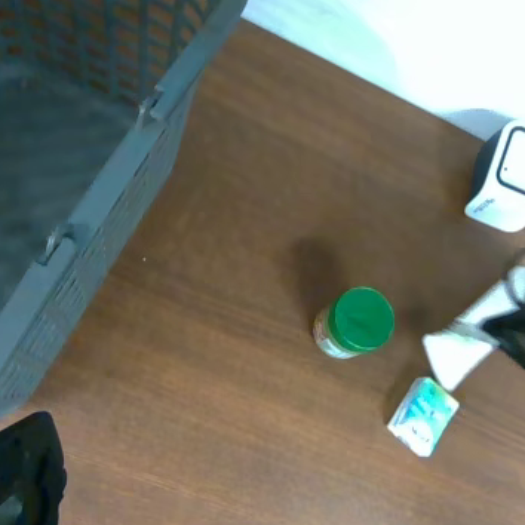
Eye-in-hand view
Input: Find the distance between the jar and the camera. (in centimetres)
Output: 49.9 centimetres
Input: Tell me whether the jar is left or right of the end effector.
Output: right
